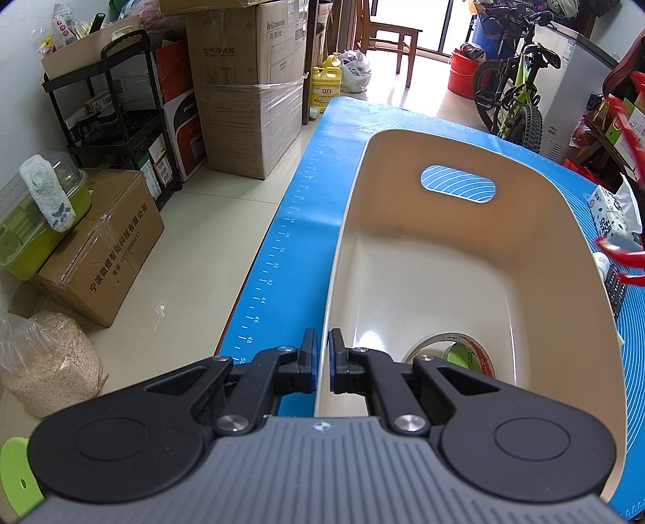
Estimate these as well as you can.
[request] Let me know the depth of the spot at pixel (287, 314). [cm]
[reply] 26cm
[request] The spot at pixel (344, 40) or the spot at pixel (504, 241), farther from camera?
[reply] the spot at pixel (344, 40)
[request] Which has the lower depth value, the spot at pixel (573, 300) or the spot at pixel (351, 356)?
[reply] the spot at pixel (351, 356)
